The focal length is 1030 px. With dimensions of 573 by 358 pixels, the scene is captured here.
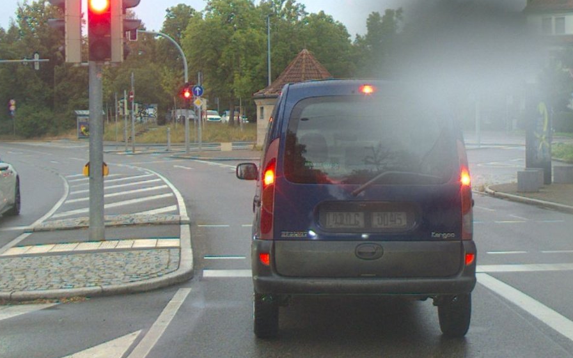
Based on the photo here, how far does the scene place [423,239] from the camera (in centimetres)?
708

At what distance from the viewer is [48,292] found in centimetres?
960

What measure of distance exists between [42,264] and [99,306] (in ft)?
7.12

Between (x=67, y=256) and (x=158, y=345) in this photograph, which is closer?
(x=158, y=345)

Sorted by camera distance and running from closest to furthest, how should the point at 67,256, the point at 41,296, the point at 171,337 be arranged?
the point at 171,337, the point at 41,296, the point at 67,256

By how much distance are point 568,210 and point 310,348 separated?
41.9ft

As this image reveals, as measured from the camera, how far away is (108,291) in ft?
31.7

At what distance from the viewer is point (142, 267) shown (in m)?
10.6

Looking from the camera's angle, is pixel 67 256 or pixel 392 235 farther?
pixel 67 256

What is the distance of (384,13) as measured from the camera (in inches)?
3077

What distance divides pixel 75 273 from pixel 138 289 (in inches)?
40.1

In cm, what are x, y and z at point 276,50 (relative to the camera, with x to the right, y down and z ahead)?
(-75, -928, 7824)

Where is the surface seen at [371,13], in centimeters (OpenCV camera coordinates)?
(649, -1204, 7822)

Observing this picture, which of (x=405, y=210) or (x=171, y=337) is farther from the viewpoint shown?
(x=171, y=337)

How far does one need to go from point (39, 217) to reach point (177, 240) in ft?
22.4

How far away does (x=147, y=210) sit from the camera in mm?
19694

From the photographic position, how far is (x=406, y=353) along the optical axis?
6.97 m

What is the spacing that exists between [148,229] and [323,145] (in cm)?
861

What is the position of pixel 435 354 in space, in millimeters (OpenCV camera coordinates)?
(1013, 1134, 6999)

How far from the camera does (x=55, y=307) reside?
30.7 ft

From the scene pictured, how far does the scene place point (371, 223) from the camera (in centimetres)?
717

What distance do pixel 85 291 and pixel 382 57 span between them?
229 feet

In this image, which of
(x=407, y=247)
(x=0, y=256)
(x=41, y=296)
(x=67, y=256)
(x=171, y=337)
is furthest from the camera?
(x=0, y=256)
